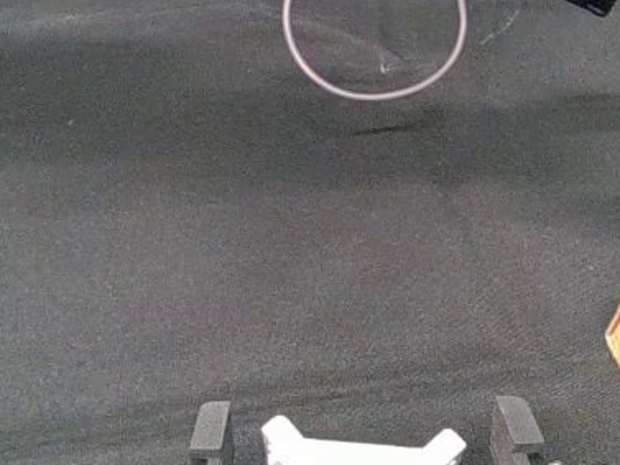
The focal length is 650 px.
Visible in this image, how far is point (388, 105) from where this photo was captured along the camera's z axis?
1.062ft

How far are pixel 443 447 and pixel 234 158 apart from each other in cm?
17.0

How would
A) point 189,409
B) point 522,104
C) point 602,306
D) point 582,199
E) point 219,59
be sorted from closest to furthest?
point 189,409
point 602,306
point 582,199
point 522,104
point 219,59

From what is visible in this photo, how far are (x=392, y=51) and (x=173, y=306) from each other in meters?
0.193

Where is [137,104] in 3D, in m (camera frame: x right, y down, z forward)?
(-0.087, -0.065, 0.324)

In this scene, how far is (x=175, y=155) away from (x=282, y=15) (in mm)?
129

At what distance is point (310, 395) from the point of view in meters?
0.225

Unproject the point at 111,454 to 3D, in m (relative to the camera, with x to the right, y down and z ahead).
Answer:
(-0.064, 0.071, 0.211)

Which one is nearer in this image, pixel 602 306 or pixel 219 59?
pixel 602 306

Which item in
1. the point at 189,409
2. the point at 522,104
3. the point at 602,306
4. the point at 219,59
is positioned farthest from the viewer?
the point at 219,59

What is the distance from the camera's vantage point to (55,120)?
0.316m

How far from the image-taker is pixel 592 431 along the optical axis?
8.49 inches

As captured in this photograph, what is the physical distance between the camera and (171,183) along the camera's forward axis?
0.289 metres

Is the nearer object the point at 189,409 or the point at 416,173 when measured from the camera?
the point at 189,409

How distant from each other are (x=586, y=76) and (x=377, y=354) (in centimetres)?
20.7

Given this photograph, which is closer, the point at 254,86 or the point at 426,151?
the point at 426,151

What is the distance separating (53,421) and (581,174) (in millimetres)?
239

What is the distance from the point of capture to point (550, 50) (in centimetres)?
35.6

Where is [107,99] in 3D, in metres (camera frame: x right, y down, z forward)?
(-0.103, -0.068, 0.327)

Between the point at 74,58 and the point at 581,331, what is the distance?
0.286 meters

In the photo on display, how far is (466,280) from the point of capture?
255mm

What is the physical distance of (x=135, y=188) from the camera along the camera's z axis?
287 millimetres

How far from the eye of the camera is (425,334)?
9.45 inches
